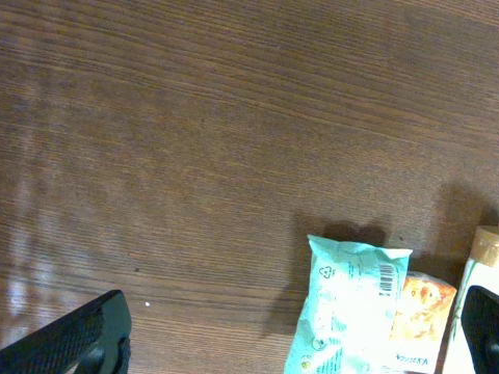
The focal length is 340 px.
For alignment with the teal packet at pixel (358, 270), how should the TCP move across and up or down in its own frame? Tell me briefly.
You'd move 44 mm right and 91 mm down.

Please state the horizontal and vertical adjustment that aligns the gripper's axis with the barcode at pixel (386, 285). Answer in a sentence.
It's 65 mm right and 102 mm down in the gripper's frame.

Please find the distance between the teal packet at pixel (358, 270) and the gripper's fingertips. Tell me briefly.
Looks like 161 mm.

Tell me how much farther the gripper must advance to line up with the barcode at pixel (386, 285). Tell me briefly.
Approximately 122 mm.

